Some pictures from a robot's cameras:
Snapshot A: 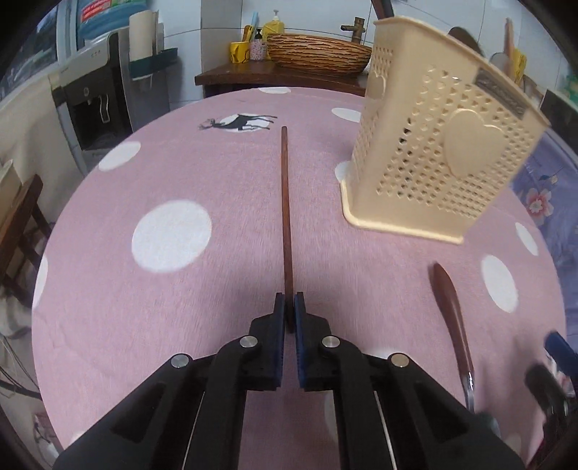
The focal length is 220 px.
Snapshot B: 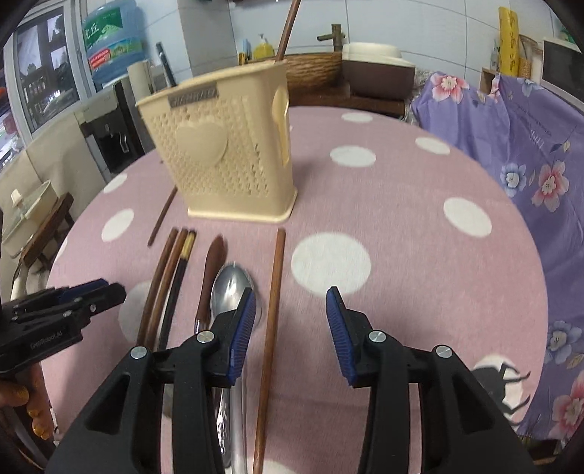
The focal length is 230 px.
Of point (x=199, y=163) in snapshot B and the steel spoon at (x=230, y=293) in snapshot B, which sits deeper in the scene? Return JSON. {"estimate": "point (x=199, y=163) in snapshot B"}
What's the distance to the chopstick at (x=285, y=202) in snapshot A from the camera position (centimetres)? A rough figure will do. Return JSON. {"estimate_cm": 18}
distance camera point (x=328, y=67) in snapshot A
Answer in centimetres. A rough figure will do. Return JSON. {"estimate_cm": 53}
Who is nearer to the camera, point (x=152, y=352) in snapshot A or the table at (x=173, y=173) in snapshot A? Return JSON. {"estimate": "point (x=152, y=352) in snapshot A"}
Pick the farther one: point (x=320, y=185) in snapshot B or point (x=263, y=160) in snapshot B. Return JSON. {"estimate": "point (x=320, y=185) in snapshot B"}
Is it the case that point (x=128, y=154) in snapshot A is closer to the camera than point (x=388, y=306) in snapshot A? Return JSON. {"estimate": false}
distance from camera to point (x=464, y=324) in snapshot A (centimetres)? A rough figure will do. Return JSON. {"estimate_cm": 13}
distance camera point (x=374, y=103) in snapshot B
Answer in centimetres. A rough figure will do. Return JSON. {"estimate_cm": 59}
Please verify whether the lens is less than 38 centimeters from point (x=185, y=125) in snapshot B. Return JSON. {"estimate": true}
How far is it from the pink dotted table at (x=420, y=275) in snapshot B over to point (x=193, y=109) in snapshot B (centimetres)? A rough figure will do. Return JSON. {"estimate_cm": 24}
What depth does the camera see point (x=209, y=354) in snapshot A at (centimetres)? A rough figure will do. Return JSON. {"estimate_cm": 11}
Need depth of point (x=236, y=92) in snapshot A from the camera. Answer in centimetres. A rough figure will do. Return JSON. {"estimate_cm": 37}
